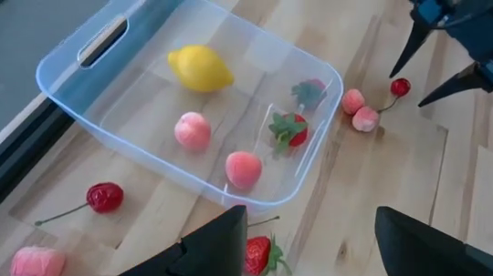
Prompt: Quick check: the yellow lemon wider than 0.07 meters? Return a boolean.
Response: False

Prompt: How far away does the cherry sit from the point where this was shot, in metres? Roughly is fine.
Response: Around 0.23 meters

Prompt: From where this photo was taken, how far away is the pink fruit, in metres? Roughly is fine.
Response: Around 0.20 meters

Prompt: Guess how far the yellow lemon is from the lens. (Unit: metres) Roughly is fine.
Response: Around 0.27 meters

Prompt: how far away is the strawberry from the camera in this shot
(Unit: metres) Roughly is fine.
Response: Around 0.23 meters

